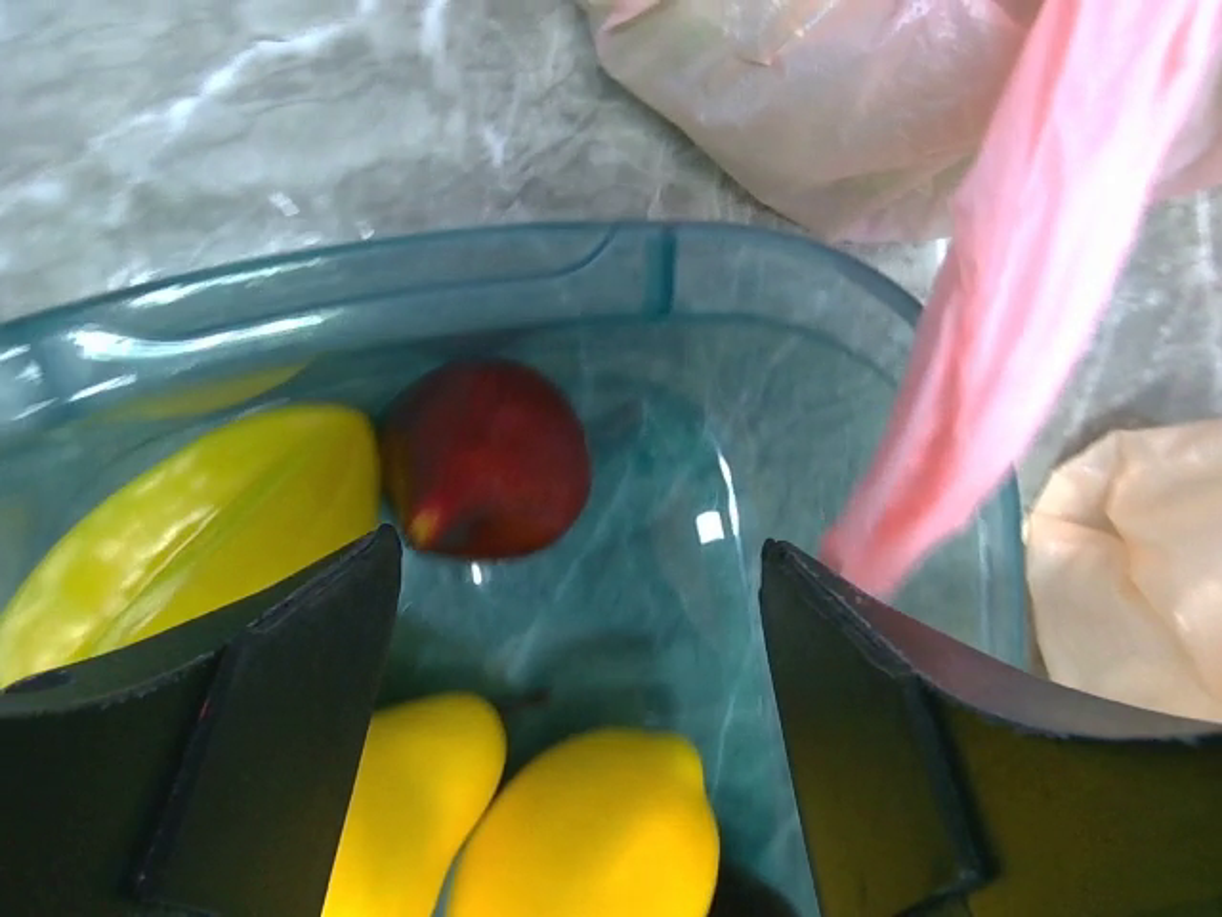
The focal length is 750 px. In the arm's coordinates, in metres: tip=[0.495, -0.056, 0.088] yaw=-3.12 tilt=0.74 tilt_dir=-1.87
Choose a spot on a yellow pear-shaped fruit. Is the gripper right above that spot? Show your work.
Yellow pear-shaped fruit: pixel (273, 488)
Going straight down, the gripper lands at: (552, 517)
Error right in the image ≈ -0.060 m
Error up in the image ≈ 0.009 m
Image right, in the arm's axes = (cos(yaw), sin(yaw)) = (cos(-3.12), sin(-3.12)) = (-1.000, -0.022)
Image up, in the arm's axes = (-sin(yaw), cos(yaw)) = (0.022, -1.000)
Move = error right · image right + error up · image up = -0.060 · (-1.000, -0.022) + 0.009 · (0.022, -1.000) = (0.060, -0.008) m
Target = tip + move = (0.495, -0.056) + (0.060, -0.008) = (0.555, -0.064) m
Distance to move = √(0.060² + (-0.008)²) = 0.061 m
Lined up (within 0.02 m)? 0.061 ≥ 0.02, so no
